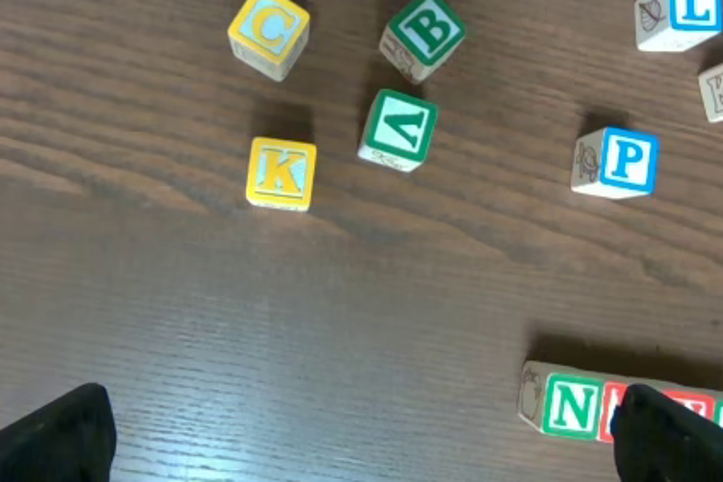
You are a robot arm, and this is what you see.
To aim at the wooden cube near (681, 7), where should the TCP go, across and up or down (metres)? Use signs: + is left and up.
[-0.169, 0.046]

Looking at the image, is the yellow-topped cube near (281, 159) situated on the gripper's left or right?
left

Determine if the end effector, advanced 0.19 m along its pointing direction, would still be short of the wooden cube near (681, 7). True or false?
true

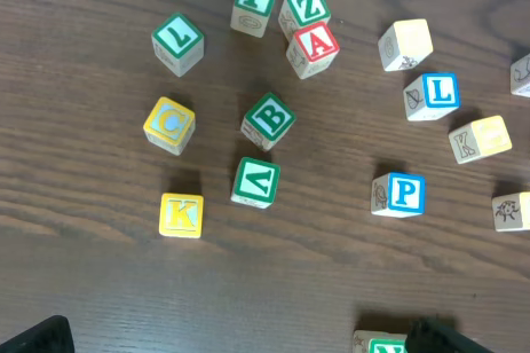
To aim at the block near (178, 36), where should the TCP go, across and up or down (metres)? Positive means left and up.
[0.046, 0.064]

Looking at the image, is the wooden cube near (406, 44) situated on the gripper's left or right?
right

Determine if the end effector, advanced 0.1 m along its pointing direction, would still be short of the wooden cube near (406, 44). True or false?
true

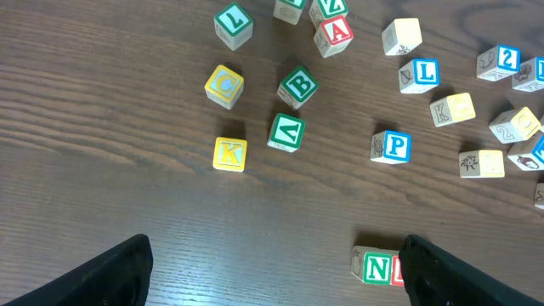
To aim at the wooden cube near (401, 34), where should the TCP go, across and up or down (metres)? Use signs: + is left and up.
[-0.143, 0.057]

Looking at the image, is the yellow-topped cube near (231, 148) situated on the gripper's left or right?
left

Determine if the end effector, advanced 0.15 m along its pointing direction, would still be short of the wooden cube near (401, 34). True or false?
true

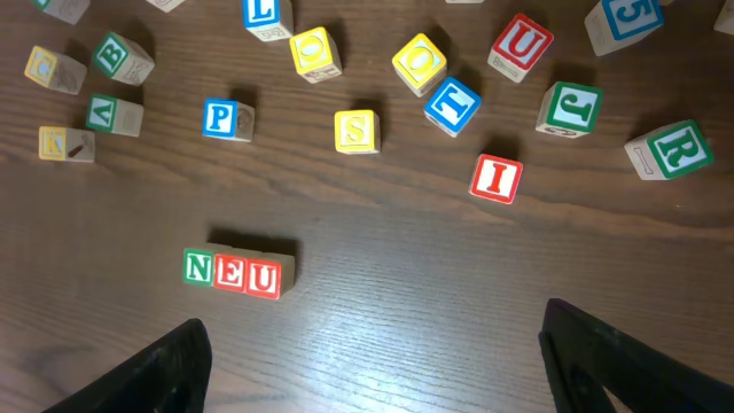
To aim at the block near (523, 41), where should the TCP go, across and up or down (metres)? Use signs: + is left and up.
[-0.108, 0.068]

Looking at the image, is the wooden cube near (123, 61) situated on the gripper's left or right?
left

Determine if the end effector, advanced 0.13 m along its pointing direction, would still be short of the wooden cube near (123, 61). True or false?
true

